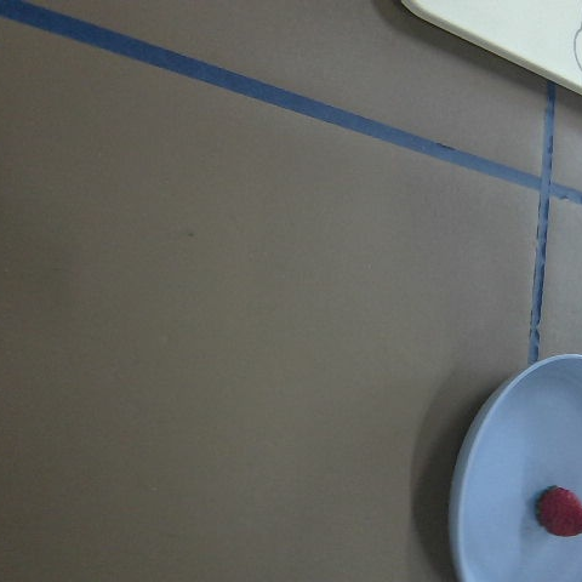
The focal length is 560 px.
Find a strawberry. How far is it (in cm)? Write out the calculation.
Location: (560, 512)
Edges: (547, 530), (579, 498)
Apparent span = sqrt((579 - 547)^2 + (530 - 498)^2) = 45 px
True span ≈ 3.1 cm
Distance from the camera = focal length * true span / apparent span = 560 * 3.1 / 45 = 38.6 cm
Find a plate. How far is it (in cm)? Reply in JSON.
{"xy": [563, 424], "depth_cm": 40.5}
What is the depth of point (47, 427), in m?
0.248
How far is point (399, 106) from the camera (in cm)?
34.6
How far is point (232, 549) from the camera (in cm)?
28.8
